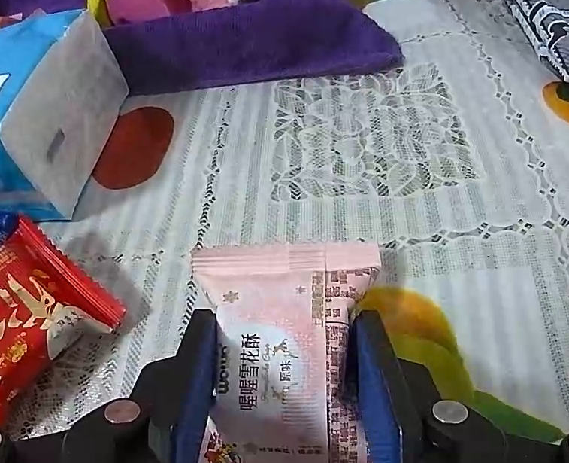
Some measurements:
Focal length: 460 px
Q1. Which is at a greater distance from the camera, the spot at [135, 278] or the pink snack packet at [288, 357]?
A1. The spot at [135, 278]

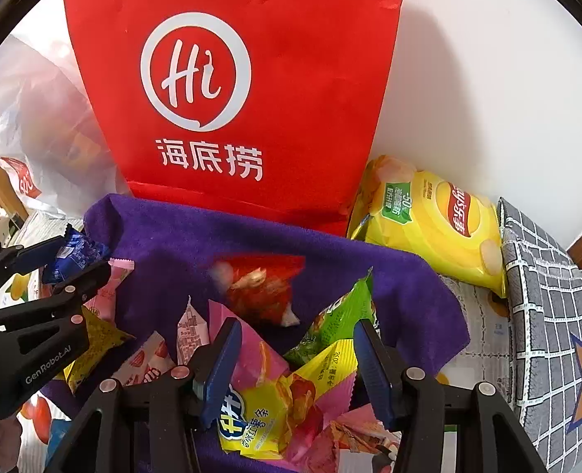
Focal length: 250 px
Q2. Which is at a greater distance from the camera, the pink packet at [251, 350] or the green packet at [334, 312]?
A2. The green packet

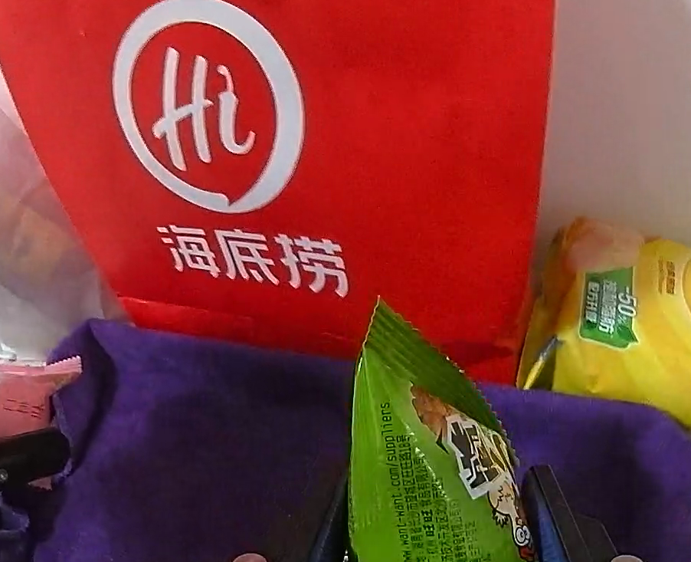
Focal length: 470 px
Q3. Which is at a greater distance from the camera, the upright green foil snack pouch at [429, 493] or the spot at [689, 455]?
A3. The spot at [689, 455]

